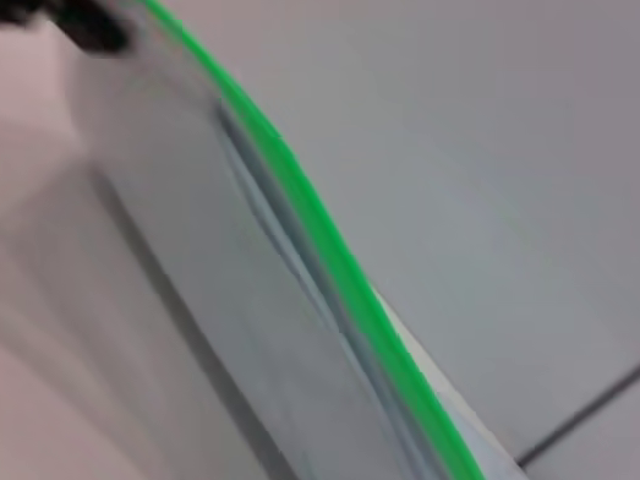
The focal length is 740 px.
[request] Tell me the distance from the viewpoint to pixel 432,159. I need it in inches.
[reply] 16.5 inches
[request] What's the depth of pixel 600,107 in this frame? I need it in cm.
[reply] 34.6 centimetres
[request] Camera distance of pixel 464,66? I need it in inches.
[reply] 15.6 inches
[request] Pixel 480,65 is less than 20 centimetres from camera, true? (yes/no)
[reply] no
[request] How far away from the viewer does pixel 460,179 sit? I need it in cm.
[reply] 40.8 centimetres
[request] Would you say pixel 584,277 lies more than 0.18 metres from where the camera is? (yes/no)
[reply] yes
